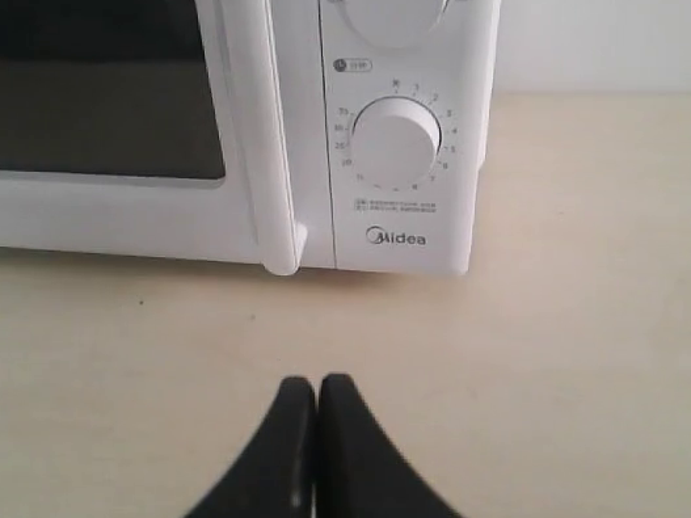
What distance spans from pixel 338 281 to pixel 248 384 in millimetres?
97

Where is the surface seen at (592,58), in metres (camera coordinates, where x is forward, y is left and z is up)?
(0.591, -0.220, 0.180)

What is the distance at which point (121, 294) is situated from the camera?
16.17 inches

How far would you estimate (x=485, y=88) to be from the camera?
31.9cm

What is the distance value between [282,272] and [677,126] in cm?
37.2

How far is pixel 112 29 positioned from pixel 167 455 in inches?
8.52

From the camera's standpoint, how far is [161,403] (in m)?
0.34

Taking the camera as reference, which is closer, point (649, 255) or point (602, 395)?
point (602, 395)

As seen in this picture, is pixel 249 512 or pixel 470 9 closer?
pixel 249 512

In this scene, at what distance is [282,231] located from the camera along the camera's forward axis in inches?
14.10

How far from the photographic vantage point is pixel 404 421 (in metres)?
0.32

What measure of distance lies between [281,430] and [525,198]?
1.351 feet

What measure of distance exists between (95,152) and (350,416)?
0.33m

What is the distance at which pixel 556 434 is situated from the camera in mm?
309

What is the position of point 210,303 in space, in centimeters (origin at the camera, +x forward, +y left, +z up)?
(39.9, 8.4, -2.8)

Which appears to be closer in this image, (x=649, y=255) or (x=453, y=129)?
(x=453, y=129)

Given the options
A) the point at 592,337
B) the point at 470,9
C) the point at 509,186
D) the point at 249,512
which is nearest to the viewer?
the point at 249,512

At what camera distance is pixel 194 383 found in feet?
1.14

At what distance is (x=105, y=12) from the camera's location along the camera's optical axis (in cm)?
32.3

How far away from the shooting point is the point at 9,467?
309 millimetres

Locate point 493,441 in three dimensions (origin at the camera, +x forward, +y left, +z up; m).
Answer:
(0.308, -0.069, -0.085)

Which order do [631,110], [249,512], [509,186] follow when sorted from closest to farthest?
[249,512]
[509,186]
[631,110]

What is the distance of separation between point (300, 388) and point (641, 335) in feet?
0.98
